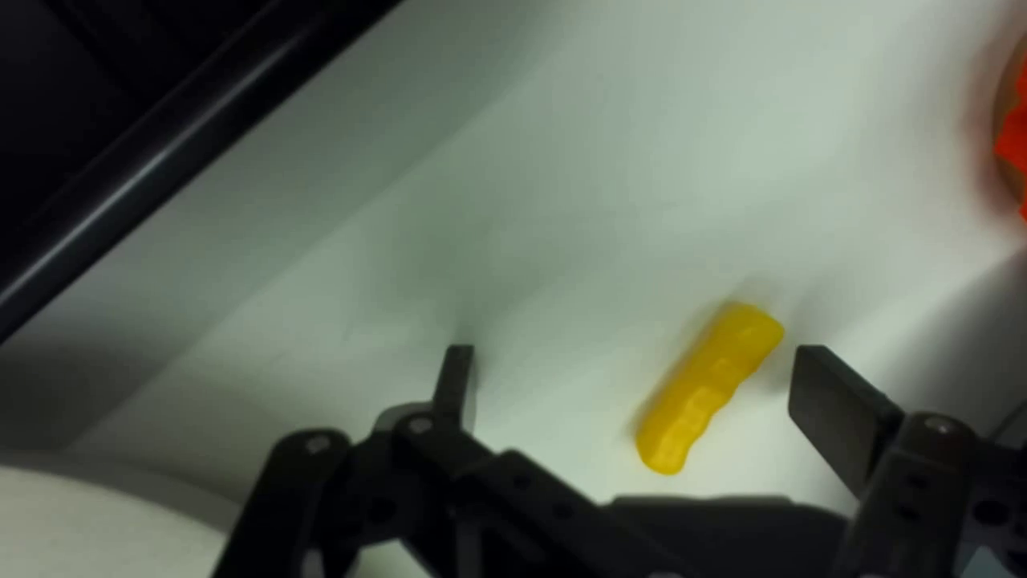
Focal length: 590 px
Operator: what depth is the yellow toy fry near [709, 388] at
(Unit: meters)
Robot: 0.163 m or so.
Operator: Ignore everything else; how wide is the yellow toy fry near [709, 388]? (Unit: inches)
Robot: 0.7 in or so.
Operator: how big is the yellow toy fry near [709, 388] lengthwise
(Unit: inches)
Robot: My estimate is 2.1 in.
